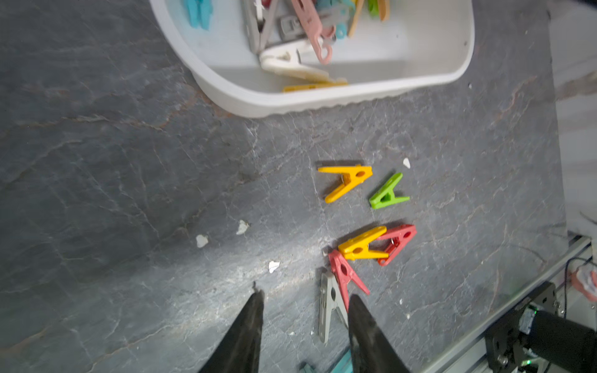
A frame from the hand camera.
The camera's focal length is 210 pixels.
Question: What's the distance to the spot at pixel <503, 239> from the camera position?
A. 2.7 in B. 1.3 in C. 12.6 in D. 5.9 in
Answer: C

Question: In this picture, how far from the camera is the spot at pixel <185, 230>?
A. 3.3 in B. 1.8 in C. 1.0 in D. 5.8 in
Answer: D

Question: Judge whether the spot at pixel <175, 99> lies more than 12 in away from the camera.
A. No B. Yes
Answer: A

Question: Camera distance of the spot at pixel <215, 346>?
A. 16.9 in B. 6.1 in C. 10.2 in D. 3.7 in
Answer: B

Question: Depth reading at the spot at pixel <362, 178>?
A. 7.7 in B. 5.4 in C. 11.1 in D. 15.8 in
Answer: A

